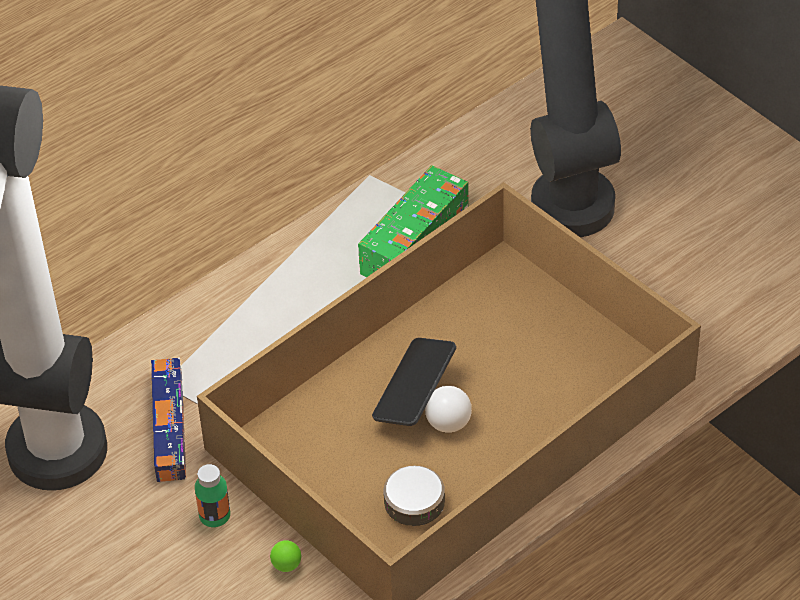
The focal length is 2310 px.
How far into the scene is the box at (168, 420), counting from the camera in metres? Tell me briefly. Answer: Somewhere near 3.30 m.
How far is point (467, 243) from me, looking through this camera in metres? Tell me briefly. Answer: Approximately 3.49 m.
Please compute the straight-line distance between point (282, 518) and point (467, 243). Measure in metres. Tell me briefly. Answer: It's about 0.54 m.
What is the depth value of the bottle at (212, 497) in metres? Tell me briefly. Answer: Roughly 3.17 m from the viewpoint.
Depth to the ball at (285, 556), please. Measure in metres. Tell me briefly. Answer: Estimated at 3.13 m.
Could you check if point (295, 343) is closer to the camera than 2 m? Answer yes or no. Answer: no
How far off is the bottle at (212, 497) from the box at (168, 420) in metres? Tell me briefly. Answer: About 0.18 m.
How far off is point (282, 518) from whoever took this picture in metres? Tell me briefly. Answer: 3.22 m from the camera.
